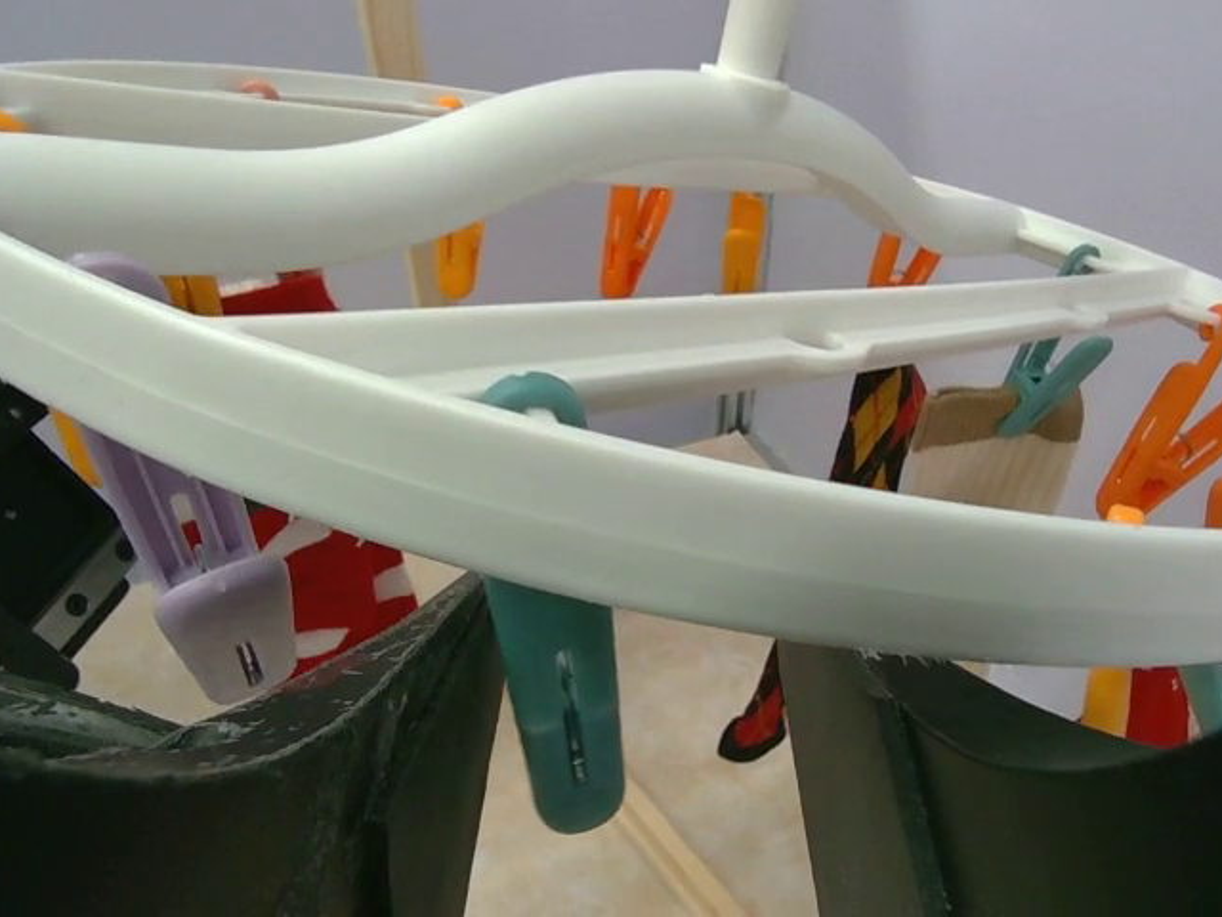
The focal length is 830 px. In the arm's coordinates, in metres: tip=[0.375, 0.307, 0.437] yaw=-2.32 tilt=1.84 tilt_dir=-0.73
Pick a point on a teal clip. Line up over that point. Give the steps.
Teal clip: pixel (558, 705)
Spot straight below the gripper: (647, 577)
Gap right in the image ≈ -0.011 m
Gap up in the image ≈ -0.041 m
Image right, in the arm's axes = (cos(yaw), sin(yaw)) = (cos(-2.32), sin(-2.32)) = (-0.681, -0.732)
Image up, in the arm's axes = (-sin(yaw), cos(yaw)) = (0.732, -0.681)
Move = gap right * image right + gap up * image up = -0.011 * (-0.681, -0.732) + (-0.041) * (0.732, -0.681) = (-0.023, 0.036) m
Target = tip + move = (0.375, 0.307) + (-0.023, 0.036) = (0.352, 0.343) m
Length of the move = sqrt((-0.023)^2 + 0.036^2) = 0.043 m
Lined up already (within 0.02 m)? 0.043 >= 0.02, so no
